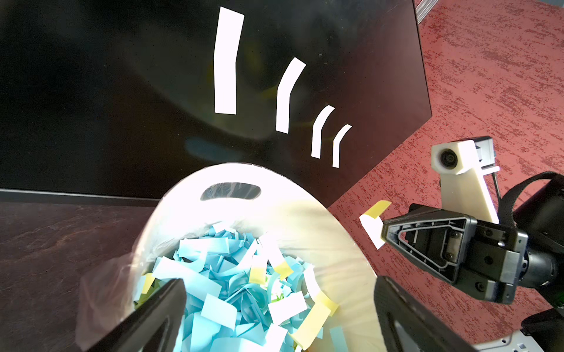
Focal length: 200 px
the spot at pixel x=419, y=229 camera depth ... 7.8 inches
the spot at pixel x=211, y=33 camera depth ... 6.1 inches
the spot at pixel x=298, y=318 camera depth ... 9.1 inches
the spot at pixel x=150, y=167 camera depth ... 8.5 inches
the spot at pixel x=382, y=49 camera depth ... 9.7 inches
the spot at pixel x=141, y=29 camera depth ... 5.3 inches
